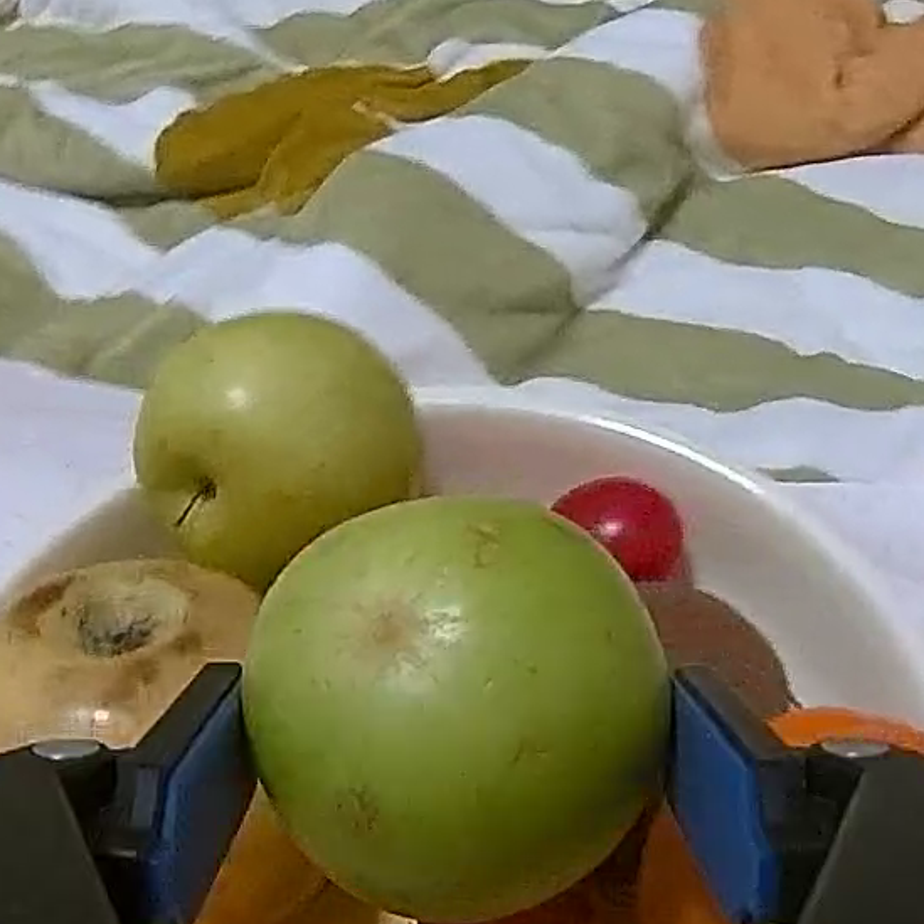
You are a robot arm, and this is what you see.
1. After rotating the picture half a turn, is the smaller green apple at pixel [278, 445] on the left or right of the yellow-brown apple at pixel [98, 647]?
Left.
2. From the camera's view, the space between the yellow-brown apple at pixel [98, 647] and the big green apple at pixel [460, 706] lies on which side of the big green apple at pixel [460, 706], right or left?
Left.
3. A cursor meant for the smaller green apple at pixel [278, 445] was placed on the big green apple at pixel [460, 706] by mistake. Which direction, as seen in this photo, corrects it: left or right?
Left.
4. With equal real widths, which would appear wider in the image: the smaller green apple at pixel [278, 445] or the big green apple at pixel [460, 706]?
The big green apple.
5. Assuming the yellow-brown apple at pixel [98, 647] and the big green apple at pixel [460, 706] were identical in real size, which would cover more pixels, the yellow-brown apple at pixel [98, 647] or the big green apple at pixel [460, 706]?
The big green apple.
